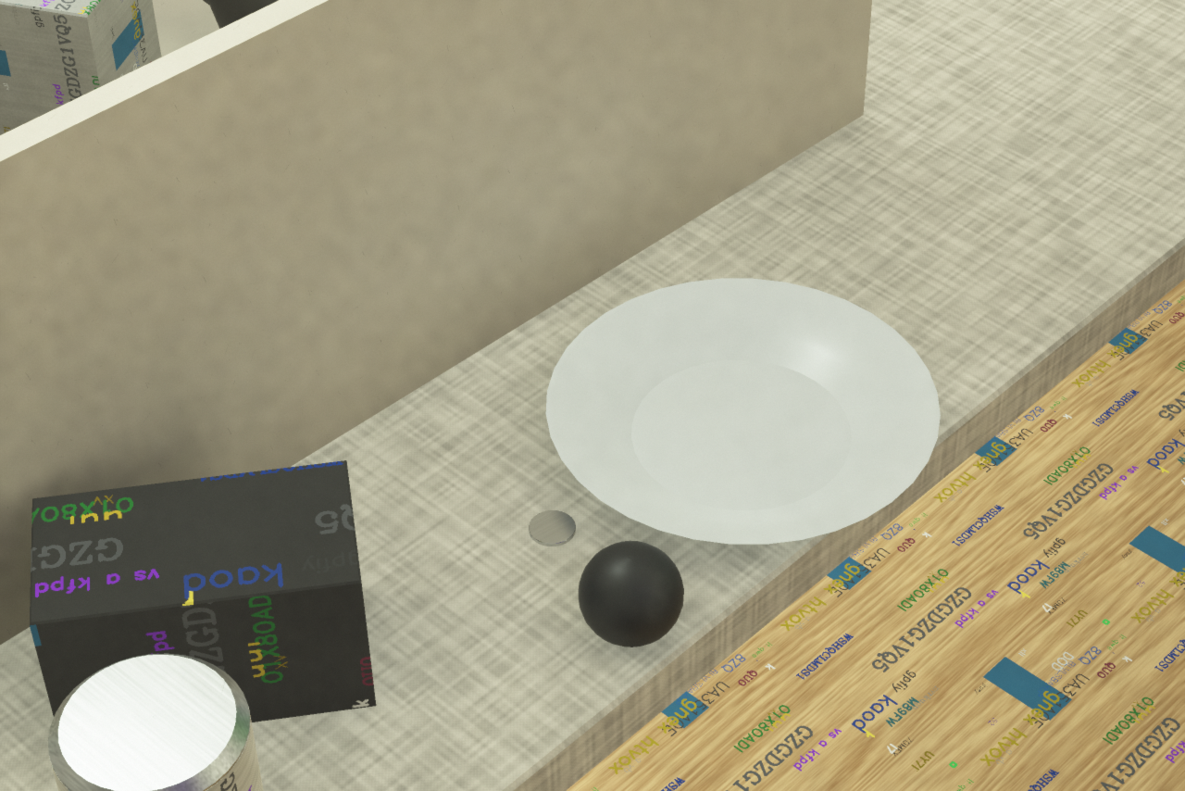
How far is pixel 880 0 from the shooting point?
1295mm

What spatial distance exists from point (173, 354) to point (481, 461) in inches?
6.15

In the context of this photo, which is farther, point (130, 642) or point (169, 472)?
point (169, 472)

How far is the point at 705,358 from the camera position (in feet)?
3.498

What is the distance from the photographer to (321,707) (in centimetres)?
91.6

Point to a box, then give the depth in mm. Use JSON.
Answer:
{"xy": [208, 585], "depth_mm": 872}

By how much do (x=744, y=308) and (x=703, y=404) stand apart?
0.190 feet

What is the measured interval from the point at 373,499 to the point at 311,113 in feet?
0.589

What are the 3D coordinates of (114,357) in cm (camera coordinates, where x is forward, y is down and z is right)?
(91.4, -1.5, -18.9)

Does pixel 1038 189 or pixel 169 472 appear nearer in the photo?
pixel 169 472

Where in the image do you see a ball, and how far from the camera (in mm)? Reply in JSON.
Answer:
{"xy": [630, 594], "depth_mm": 914}

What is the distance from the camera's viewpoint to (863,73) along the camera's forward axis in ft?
3.921

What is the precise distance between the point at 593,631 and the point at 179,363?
7.88 inches

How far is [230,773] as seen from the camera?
0.752 meters

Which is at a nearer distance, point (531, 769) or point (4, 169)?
point (4, 169)

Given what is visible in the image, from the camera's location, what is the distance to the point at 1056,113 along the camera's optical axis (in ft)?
3.980

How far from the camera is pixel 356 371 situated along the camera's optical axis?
102.4 cm

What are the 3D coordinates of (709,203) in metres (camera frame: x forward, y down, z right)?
(1.154, -0.096, 0.058)

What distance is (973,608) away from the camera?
6.792 feet
